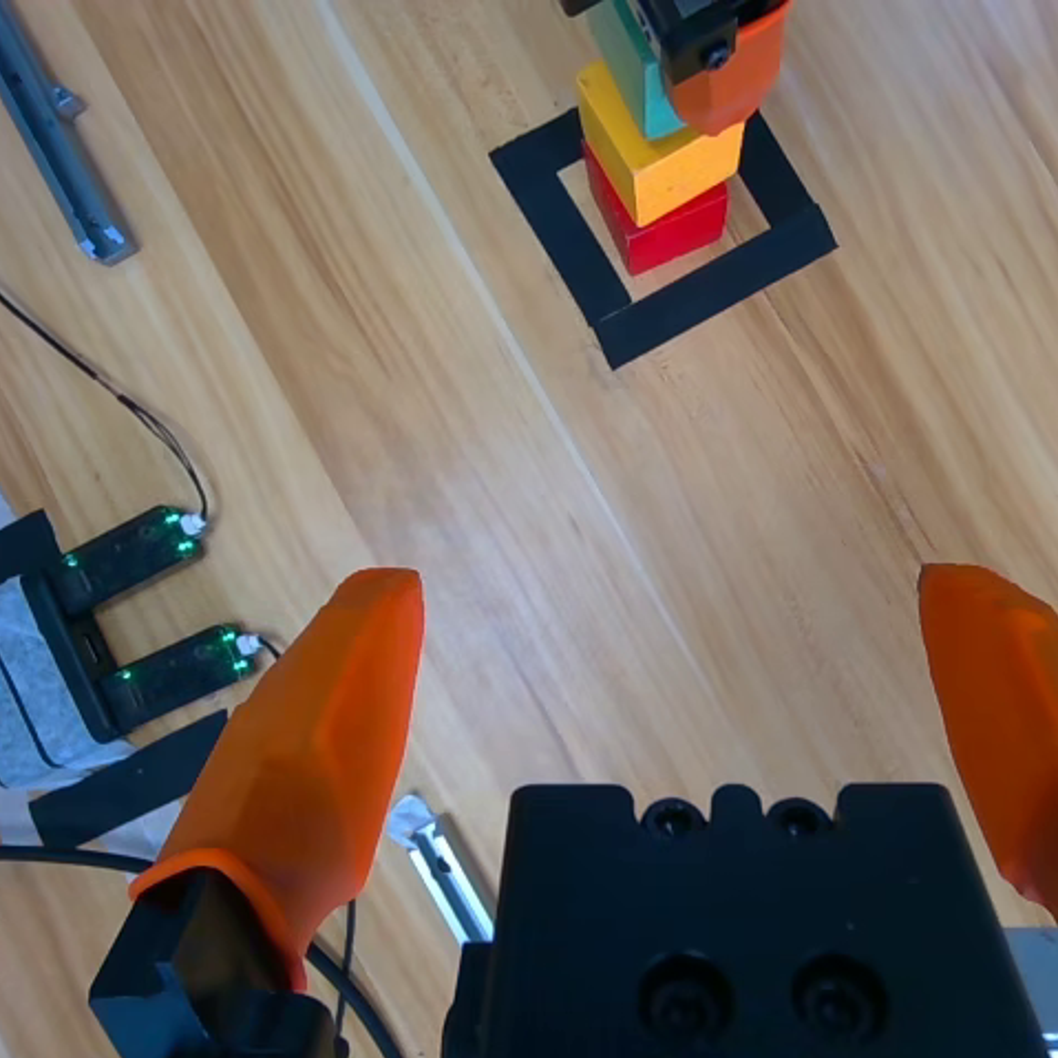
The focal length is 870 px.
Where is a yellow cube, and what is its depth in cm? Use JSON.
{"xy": [654, 175], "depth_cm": 27.2}
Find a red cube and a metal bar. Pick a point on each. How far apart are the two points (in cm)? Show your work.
Red cube: at (694, 226), depth ≈ 32.0 cm
Metal bar: at (43, 109), depth ≈ 33.5 cm
Offset across the image ≈ 26.0 cm
Depth offset = 33.5 − 32.0 = 1.5 cm
Straight-line distance = √(offset across the image² + depth offset²) = √(26.0² + 1.5²) = 26.0 cm
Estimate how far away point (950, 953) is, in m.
0.07
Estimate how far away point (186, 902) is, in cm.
8.1
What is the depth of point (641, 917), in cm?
7.1
